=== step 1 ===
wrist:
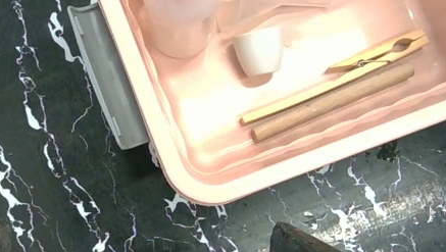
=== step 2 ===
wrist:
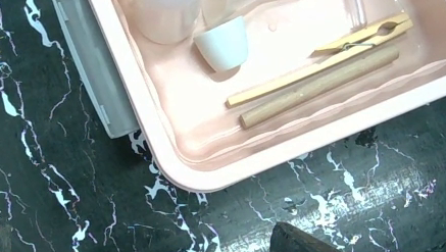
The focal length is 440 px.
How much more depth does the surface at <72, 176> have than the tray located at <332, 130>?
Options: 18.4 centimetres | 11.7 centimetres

11.7 centimetres

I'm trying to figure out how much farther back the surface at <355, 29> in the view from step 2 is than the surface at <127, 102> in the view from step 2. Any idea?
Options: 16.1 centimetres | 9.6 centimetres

16.1 centimetres

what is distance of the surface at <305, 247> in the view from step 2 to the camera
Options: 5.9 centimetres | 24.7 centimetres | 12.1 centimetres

12.1 centimetres

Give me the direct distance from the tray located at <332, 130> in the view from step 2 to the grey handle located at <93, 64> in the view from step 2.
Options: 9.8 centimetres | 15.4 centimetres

15.4 centimetres

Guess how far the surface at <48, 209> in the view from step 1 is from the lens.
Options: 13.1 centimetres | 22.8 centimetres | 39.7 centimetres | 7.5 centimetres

39.7 centimetres

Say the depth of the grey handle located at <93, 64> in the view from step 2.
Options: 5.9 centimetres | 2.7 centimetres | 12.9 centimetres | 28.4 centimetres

28.4 centimetres

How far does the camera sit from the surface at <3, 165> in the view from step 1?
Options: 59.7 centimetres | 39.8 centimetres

39.8 centimetres

